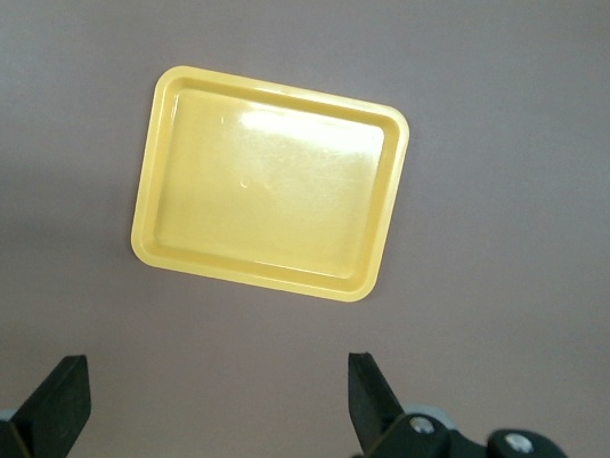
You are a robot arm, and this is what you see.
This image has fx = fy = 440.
<question>From the fingertips, how would one move along the gripper's axes to arrive at the yellow tray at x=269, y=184 in cm? Roughly is fine. Number only. Use signs: + is left and up and forward.</question>
<answer>(-4, 3, 44)</answer>
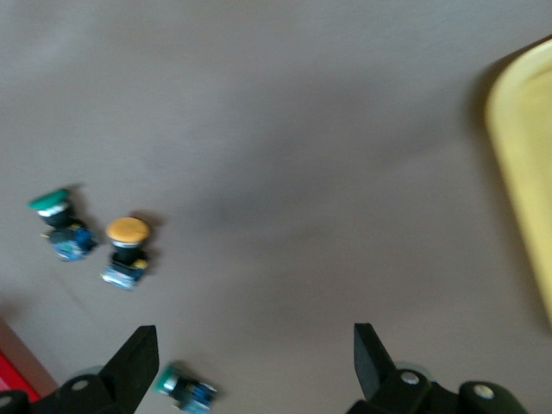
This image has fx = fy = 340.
<question>From the fingertips, how would one move along the gripper's axes to arrive at the yellow button at x=127, y=228 in cm? Roughly is fine. Number only. Use signs: + is left and up and forward.</question>
<answer>(14, 2, 19)</answer>
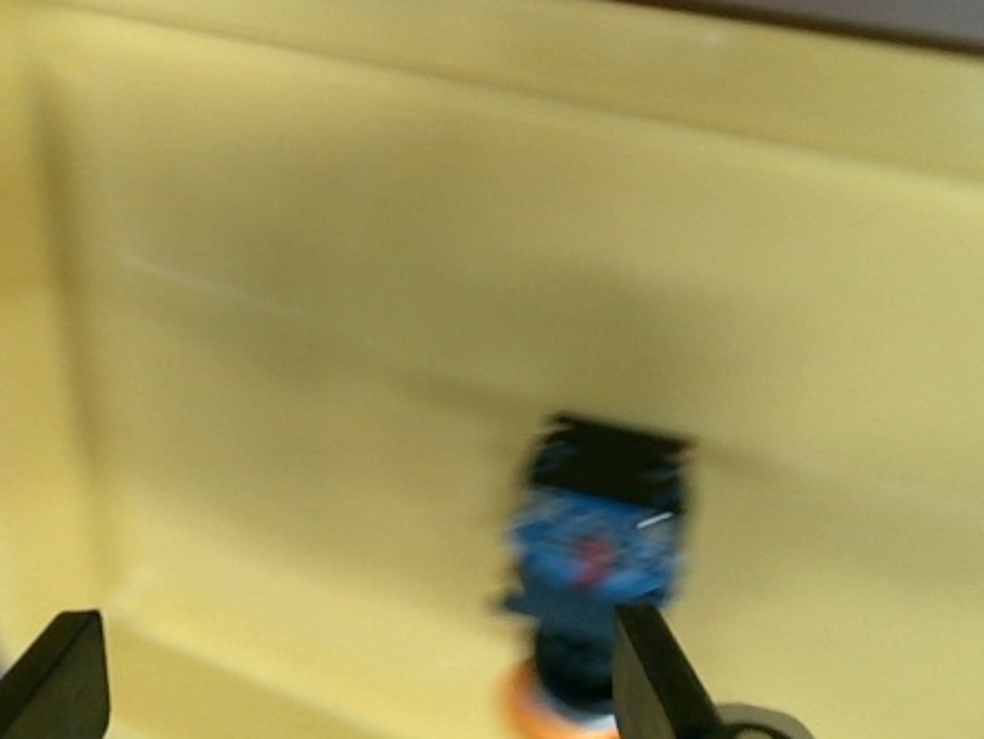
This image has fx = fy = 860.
<question>From the fingertips, how would one move along the gripper's axes to arrive at the yellow tray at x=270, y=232 in cm? Roughly is fine. Number only. Positive means left and up and forward.</question>
<answer>(2, 7, 5)</answer>
